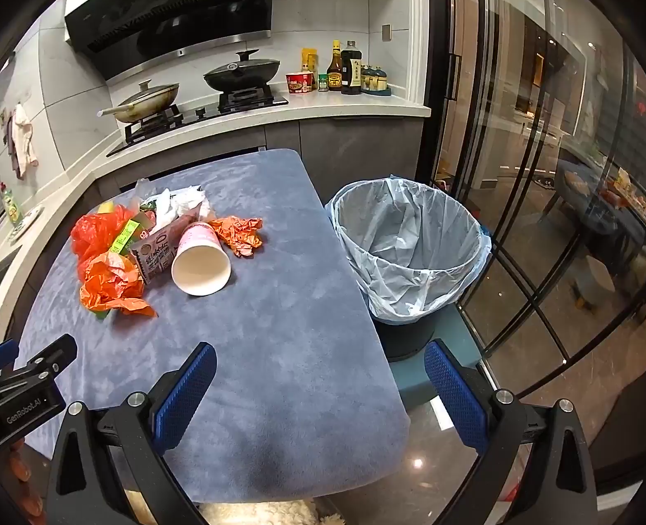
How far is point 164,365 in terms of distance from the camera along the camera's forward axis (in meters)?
0.22

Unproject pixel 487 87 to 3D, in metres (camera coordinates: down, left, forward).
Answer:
(-0.590, -0.542, 0.567)

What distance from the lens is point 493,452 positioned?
0.132ft

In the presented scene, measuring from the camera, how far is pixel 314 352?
0.772 ft

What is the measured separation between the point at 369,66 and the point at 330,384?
130.9 centimetres

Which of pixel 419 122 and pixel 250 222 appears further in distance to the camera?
pixel 419 122

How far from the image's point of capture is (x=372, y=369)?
221 millimetres

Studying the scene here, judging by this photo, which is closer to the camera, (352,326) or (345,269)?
(352,326)

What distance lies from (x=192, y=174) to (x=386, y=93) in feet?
3.07

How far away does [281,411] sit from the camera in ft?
0.64

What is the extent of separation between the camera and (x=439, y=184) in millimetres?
1074

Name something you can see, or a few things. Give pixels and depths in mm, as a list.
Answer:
- brown carton (155, 254): 277 mm
- bin (407, 243): 533 mm

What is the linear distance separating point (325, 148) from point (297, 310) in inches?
30.22

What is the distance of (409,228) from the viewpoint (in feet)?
1.69

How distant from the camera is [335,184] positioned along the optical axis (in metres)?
1.00

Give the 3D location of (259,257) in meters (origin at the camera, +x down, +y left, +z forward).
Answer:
(-0.007, 0.083, 0.329)

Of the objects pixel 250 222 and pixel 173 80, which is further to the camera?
pixel 173 80

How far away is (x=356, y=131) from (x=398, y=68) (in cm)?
44.9
